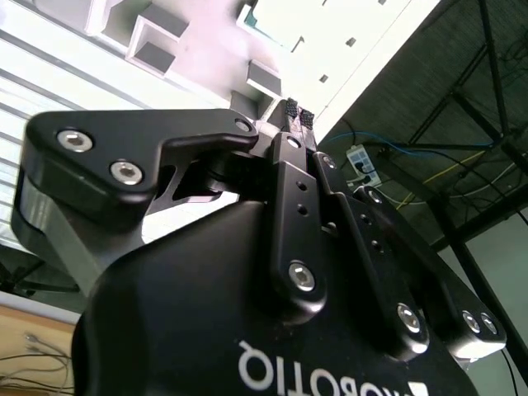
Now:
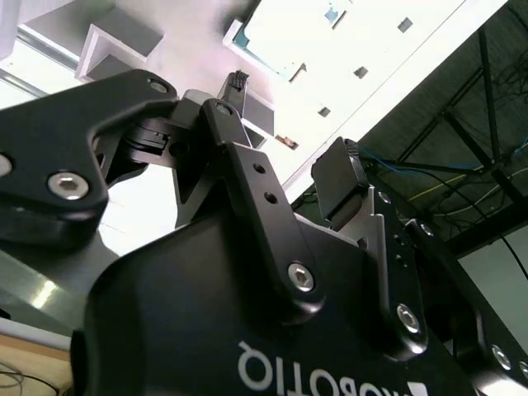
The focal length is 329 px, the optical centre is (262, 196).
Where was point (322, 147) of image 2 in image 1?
[324, 110]
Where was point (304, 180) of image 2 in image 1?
hidden
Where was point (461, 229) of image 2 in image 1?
[480, 210]
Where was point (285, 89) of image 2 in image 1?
[288, 59]
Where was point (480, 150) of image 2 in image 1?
[489, 125]
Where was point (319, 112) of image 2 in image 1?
[320, 79]
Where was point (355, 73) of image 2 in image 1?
[346, 43]
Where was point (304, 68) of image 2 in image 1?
[302, 40]
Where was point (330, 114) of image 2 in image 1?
[327, 80]
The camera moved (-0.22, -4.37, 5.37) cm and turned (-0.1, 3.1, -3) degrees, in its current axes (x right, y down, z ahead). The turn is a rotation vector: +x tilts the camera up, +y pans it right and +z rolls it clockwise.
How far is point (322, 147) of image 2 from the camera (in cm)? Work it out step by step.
Same point in image 1: (324, 110)
Lens distortion: small
Without the rotation = (324, 110) rotated by (0.1, -3.1, 3) degrees = (310, 113)
Parallax in y = 113 − 147 = -34 px
Pixels from centre = 113 − 196 = -83 px
Depth = (focal length × move down − pixels from centre × move ahead) ÷ parallax = (329 × (-4.37) − (-83) × 5.37) ÷ (-34) = (-1437.73 − (-445.71)) ÷ (-34) = -992.02 ÷ (-34) = 29.2 cm
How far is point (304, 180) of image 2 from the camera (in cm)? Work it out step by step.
Same point in image 1: hidden, so can't triangulate
Depth ≈ 30.6 cm
